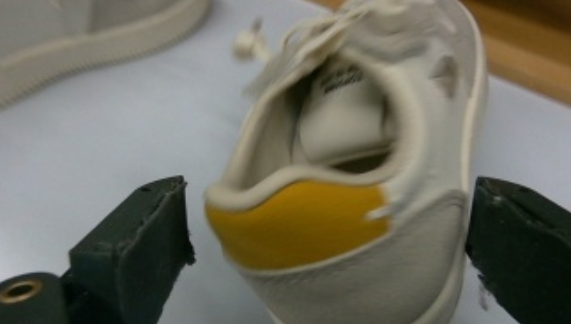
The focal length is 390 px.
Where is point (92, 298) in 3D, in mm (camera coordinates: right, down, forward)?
(-32, 22, 63)

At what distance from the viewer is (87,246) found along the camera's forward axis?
0.208 ft

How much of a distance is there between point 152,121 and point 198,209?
55mm

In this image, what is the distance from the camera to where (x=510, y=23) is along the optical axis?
24.0 cm

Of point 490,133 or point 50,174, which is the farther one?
point 490,133

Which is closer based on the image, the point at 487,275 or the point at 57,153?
the point at 487,275

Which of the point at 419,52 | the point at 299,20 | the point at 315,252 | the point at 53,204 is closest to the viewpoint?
the point at 315,252

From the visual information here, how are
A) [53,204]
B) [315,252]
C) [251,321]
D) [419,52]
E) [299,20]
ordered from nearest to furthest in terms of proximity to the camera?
1. [315,252]
2. [419,52]
3. [251,321]
4. [53,204]
5. [299,20]

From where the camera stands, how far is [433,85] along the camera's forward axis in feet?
0.313

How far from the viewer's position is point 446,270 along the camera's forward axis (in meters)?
0.088

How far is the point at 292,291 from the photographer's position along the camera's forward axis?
0.316ft

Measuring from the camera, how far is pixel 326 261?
0.077 metres

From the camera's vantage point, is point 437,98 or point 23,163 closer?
point 437,98

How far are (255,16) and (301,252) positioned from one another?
19.4 cm

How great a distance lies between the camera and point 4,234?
0.143m

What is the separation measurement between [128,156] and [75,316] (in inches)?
4.60

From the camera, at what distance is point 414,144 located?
82mm

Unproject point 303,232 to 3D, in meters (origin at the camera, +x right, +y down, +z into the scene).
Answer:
(0.004, 0.014, 0.077)

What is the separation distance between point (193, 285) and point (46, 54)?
13.2 cm

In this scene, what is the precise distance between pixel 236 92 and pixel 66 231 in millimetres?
98

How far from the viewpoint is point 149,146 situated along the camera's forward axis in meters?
0.173

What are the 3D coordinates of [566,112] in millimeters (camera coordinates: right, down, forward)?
(149, -26, 200)
